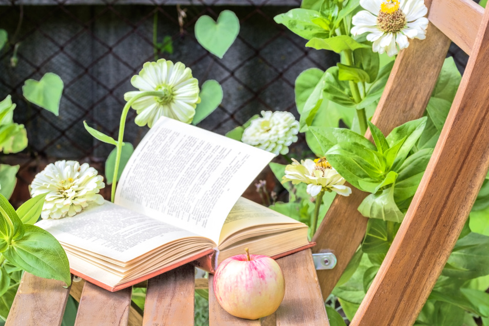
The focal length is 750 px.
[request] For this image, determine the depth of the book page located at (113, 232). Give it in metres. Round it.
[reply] 0.71 metres
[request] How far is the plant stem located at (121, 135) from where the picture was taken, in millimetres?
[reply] 804 millimetres
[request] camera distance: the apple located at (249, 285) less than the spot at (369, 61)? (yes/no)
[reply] yes
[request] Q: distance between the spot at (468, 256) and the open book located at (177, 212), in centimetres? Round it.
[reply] 32 centimetres
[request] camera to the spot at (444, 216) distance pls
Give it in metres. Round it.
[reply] 0.62 metres
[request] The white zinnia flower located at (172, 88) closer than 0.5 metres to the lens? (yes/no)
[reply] no
